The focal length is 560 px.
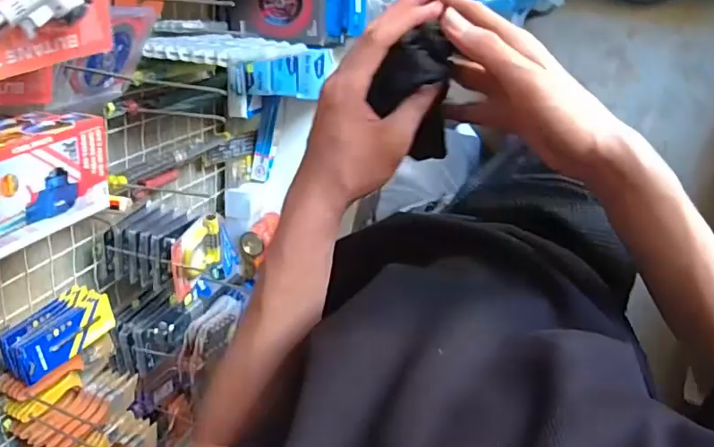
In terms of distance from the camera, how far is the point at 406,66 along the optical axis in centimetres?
37.0

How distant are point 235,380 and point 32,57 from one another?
32.5 cm

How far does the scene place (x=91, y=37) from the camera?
0.443 metres

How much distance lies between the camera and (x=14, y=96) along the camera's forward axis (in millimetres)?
471

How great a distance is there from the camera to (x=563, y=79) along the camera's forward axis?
31.6cm

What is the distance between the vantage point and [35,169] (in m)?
0.376

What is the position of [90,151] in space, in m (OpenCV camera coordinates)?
(-0.227, -0.061, 0.433)

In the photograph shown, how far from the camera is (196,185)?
1.089 metres

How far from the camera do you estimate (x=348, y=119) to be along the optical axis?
385mm

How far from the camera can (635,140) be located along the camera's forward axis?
12.46 inches

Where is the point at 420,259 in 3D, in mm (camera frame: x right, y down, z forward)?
(50, 28, 436)

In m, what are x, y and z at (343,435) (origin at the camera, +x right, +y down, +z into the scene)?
(-0.003, 0.103, 0.256)

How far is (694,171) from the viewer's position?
129.5cm
